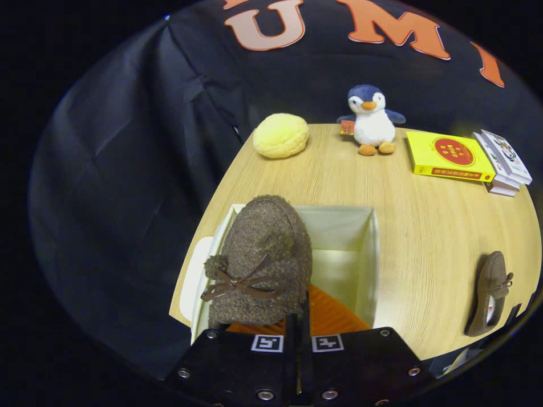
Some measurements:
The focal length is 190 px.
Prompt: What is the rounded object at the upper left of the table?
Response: a fluffy yellow plush

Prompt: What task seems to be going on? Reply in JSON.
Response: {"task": "moving a shoe with a gripper at an open box"}

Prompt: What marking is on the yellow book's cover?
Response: a red round emblem

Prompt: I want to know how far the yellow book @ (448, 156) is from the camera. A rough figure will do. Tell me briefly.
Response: About 31 centimeters.

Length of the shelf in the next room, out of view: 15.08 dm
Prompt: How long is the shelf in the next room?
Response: The shelf in the next room is 15.08 dm long.

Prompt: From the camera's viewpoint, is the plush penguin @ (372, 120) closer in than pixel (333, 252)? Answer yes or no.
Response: No

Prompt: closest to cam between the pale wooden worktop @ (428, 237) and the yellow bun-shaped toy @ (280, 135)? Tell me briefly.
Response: The pale wooden worktop sits closer.

